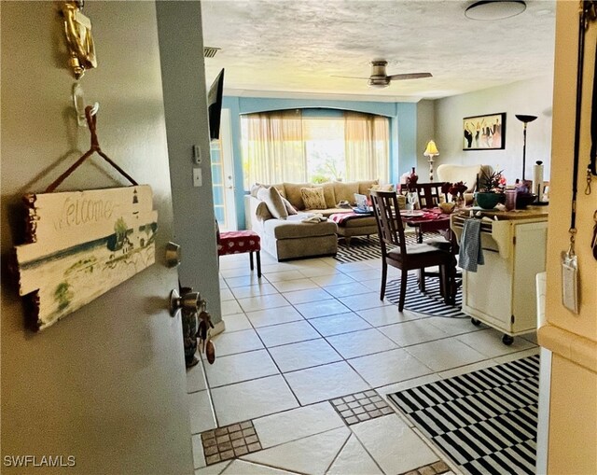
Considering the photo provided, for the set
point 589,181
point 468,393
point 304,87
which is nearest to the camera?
point 589,181

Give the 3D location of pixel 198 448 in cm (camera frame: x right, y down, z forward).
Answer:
(-44, 93, 183)

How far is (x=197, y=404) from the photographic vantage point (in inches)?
85.3

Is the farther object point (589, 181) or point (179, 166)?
point (179, 166)

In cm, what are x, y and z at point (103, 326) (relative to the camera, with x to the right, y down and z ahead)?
(-32, 14, 67)

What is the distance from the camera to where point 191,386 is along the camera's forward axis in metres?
2.34

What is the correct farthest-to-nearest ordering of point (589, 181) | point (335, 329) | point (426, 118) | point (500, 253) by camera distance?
point (426, 118)
point (335, 329)
point (500, 253)
point (589, 181)

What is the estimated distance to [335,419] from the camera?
2008 mm

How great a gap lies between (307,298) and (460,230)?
59.5 inches

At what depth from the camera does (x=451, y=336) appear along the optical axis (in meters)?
2.91

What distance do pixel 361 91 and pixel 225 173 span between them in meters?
2.86

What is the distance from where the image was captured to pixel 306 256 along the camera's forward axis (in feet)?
17.6

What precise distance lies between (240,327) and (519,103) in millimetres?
6366

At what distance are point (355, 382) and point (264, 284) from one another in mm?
2113

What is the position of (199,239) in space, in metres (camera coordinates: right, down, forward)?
(-0.70, 0.01, 2.92)

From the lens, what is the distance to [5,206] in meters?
0.46

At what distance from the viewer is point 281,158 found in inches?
309

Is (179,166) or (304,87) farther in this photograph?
(304,87)

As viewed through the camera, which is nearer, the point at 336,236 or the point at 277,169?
the point at 336,236

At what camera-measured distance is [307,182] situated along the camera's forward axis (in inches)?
318

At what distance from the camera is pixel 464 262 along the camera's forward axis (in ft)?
9.19

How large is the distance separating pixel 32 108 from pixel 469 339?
2916 millimetres

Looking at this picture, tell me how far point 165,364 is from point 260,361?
171 centimetres
